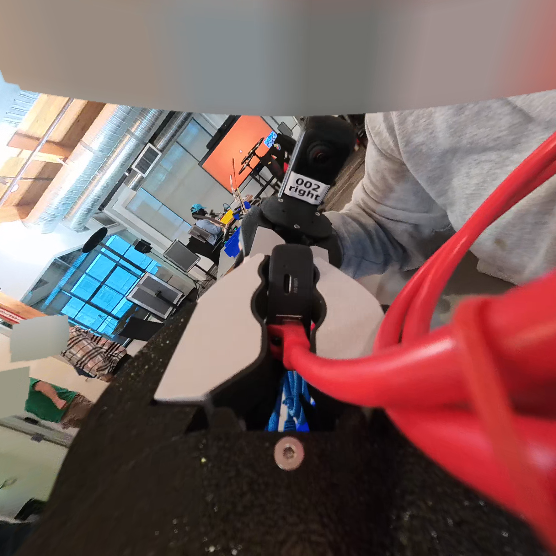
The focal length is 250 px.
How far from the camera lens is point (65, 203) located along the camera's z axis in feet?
13.689

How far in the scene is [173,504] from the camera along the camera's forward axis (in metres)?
0.044

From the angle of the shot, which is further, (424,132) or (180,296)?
(180,296)

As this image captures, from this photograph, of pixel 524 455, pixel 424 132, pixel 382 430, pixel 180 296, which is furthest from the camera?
pixel 180 296

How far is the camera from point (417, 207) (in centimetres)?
33.0

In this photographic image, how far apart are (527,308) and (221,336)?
0.236 ft

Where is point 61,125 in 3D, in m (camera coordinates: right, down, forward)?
(-3.261, -2.318, 3.949)

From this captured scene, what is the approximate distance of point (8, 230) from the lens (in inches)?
155.69

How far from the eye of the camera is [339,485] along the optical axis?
1.77 inches

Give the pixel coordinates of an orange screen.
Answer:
(239, 149)

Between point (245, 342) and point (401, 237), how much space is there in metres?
0.352

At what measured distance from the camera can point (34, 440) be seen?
333.5cm

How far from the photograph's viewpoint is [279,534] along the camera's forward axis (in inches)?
1.58

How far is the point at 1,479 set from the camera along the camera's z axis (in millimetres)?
3348

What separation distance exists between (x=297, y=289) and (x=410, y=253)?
1.160ft

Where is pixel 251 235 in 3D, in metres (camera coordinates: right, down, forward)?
(-0.021, -0.035, 0.208)

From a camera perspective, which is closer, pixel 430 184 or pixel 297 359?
pixel 297 359

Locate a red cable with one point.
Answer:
(360, 377)

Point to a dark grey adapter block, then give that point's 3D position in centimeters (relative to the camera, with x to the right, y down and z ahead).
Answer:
(290,279), at (0.5, 0.1, 9.9)

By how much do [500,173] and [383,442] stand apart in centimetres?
25.5
